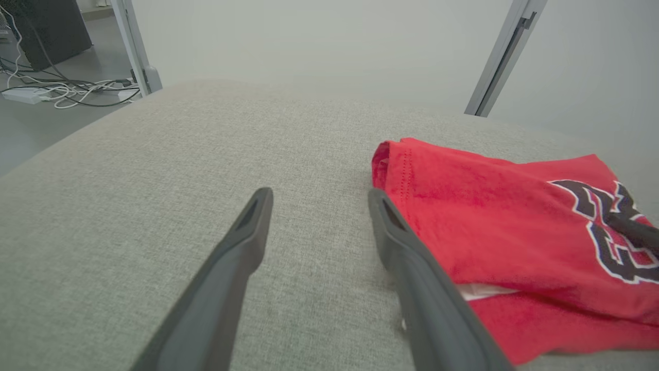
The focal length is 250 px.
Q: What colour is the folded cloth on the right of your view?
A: The cloth is mainly red.
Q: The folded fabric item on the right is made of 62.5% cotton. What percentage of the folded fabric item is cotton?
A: 62.5%
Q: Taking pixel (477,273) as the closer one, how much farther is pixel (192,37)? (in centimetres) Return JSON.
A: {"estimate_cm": 56.4}
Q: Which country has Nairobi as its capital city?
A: Kenya
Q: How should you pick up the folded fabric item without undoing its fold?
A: Grip all the layers together and lift slowly.
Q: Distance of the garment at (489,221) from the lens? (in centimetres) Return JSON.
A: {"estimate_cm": 18.9}
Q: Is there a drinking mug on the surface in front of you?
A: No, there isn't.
